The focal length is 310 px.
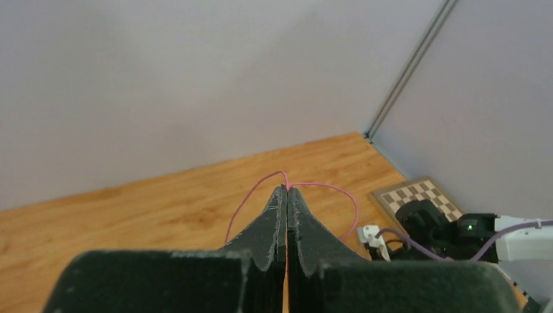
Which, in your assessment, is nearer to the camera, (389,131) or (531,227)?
(531,227)

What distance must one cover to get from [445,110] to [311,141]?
43.3 centimetres

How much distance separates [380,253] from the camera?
57.9 centimetres

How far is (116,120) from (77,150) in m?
0.092

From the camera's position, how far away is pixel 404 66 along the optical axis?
1008mm

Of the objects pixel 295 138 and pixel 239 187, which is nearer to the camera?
pixel 239 187

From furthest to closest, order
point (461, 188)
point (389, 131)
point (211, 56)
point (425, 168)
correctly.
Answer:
point (389, 131) → point (425, 168) → point (461, 188) → point (211, 56)

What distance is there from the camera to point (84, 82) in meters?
0.513

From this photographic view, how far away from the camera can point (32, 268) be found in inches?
21.19

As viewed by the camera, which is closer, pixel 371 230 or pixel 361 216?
pixel 371 230

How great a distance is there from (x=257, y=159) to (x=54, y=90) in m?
0.507

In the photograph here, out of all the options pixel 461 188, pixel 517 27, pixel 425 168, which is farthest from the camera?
pixel 425 168

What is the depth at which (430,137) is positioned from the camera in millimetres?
1008

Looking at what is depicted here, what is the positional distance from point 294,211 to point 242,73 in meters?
0.606

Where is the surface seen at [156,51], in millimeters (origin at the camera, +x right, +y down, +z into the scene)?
(-205, -181, 539)

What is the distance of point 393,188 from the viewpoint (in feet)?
3.058

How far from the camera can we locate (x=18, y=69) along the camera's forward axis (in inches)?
17.83

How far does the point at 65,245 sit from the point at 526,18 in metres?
1.143

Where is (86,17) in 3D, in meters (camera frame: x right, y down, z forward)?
(-0.272, -0.199, 0.451)

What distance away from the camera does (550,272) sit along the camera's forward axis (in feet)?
2.636

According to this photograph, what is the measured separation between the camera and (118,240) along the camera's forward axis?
61.4 cm

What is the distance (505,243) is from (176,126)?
25.67 inches

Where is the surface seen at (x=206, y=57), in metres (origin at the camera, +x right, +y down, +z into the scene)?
(-0.134, -0.190, 0.599)
